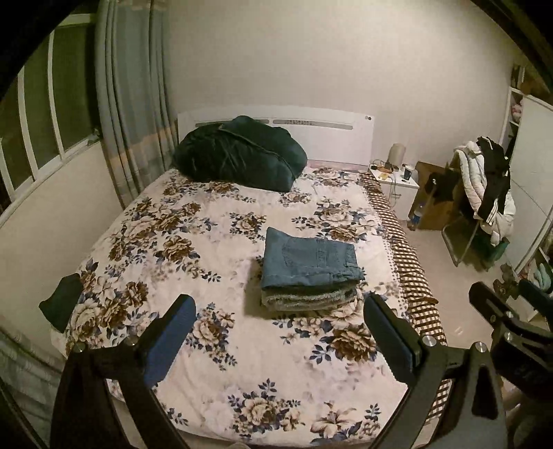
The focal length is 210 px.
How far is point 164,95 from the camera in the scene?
4.452 ft

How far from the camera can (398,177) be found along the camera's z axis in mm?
1604

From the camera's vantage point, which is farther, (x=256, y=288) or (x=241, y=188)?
(x=241, y=188)

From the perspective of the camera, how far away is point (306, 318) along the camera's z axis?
66.6 cm

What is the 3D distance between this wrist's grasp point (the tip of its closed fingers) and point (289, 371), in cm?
54.9

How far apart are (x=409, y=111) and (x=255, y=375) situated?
2172 mm

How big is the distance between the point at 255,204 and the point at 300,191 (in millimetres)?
317

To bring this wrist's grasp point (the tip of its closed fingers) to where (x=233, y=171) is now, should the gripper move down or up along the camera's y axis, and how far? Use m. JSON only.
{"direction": "up", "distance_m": 0.459}

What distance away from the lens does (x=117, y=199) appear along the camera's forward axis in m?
1.28

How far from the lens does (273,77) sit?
1360 millimetres

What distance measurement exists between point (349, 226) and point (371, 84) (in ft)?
4.32

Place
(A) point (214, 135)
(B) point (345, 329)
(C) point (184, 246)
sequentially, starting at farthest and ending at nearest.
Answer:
(A) point (214, 135)
(C) point (184, 246)
(B) point (345, 329)

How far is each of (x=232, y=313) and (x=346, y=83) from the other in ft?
5.93

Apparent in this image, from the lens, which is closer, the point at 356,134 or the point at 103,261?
the point at 103,261

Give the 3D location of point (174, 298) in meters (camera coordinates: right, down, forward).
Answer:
(-0.392, 0.227, 0.709)

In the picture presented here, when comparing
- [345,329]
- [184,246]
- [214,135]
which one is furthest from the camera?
[214,135]

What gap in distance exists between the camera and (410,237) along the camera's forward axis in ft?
5.68

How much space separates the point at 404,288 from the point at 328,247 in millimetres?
385

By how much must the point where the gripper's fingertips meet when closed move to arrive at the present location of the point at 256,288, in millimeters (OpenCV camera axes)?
(-78, 149, 633)

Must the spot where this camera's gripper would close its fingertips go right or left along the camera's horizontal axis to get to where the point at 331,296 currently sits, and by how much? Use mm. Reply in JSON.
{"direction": "right", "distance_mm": 162}

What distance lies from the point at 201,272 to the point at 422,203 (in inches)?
74.82

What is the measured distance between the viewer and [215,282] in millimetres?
777

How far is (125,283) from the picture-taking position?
730 mm

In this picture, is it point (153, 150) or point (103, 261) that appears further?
point (153, 150)

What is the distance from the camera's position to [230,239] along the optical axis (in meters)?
0.96

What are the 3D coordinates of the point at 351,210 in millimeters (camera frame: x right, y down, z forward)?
(419, -160, 1165)

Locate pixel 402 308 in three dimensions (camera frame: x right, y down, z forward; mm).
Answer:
(462, 262, 663)
